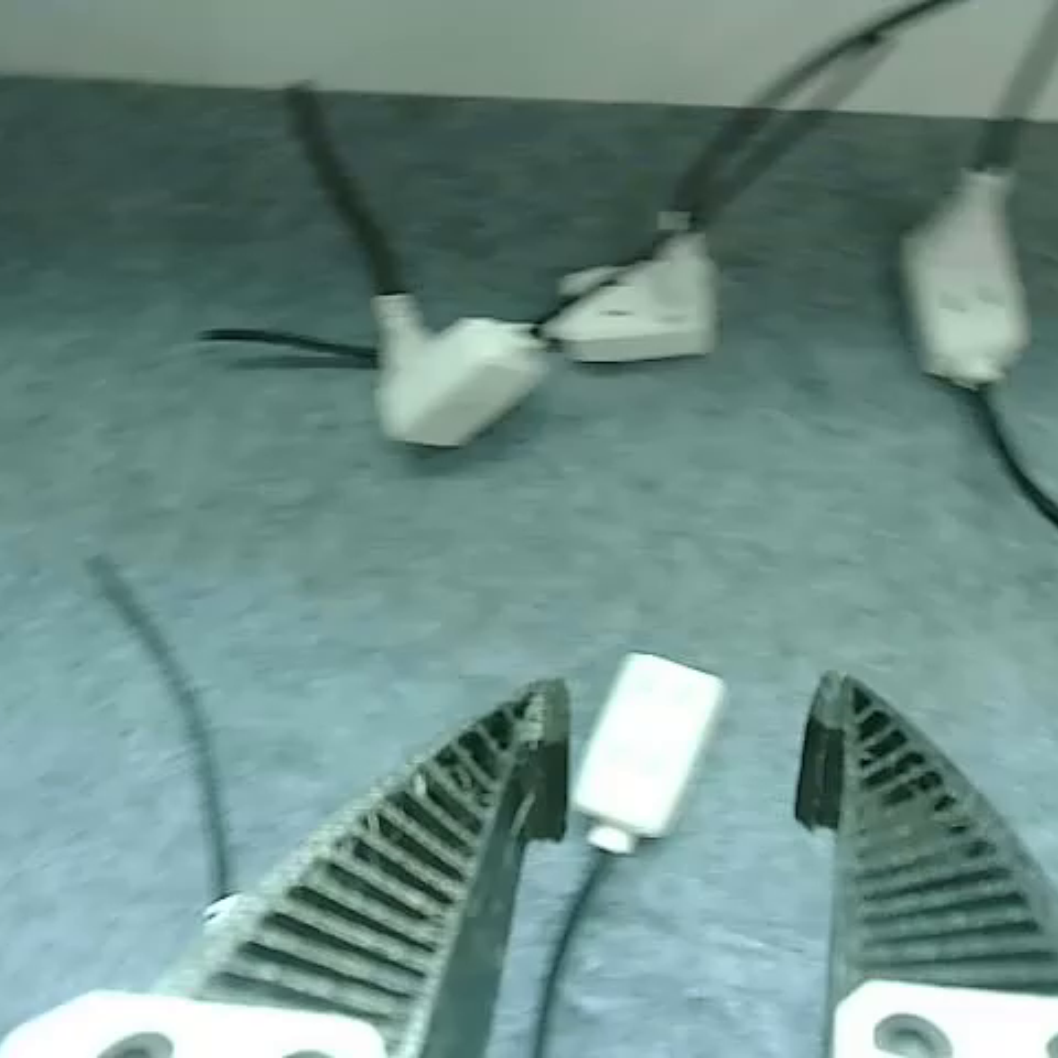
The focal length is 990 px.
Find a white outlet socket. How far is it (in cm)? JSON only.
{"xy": [653, 748], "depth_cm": 30.0}
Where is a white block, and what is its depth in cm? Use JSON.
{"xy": [640, 320], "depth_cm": 35.4}
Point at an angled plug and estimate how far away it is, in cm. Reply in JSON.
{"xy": [452, 378], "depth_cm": 34.1}
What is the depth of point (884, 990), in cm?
7.7
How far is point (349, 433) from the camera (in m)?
0.377
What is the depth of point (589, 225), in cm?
39.3
